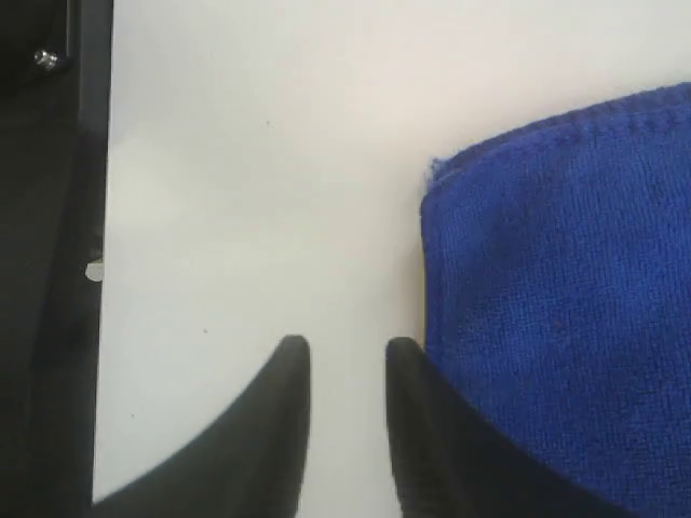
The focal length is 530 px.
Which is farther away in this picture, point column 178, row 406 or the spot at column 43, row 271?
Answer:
The spot at column 43, row 271 is the more distant one.
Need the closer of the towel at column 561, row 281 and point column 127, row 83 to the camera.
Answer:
The towel at column 561, row 281, it seems.
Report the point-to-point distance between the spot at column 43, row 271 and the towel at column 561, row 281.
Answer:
Roughly 8.9 inches.
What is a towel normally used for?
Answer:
Drying or wiping things
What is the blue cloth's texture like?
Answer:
The blue cloth has a fine, ribbed texture.
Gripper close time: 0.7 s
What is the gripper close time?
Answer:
The gripper close time is 0.7 s.
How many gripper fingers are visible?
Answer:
Two fingers
